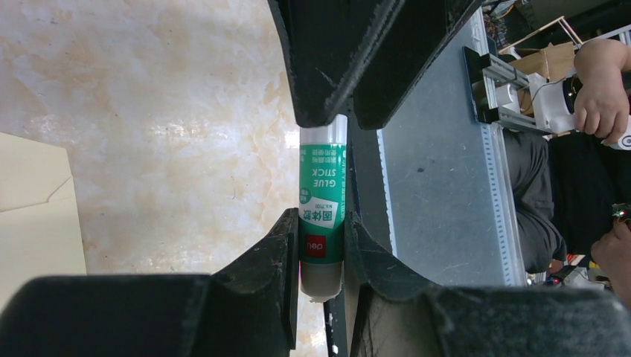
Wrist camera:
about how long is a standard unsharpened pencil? about 19 cm
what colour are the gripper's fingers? the gripper's fingers are black.
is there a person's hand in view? yes, there's a hand over on the right side.
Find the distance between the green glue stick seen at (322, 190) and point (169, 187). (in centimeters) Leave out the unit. 18.4
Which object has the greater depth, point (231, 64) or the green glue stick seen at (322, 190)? point (231, 64)
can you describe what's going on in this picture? a black gripper is holding a glue stick above a pale, marbled surface. there's a cream paper item like an envelope on the left, and on the right a person in dark clothes is sitting near a grey panel and some equipment.
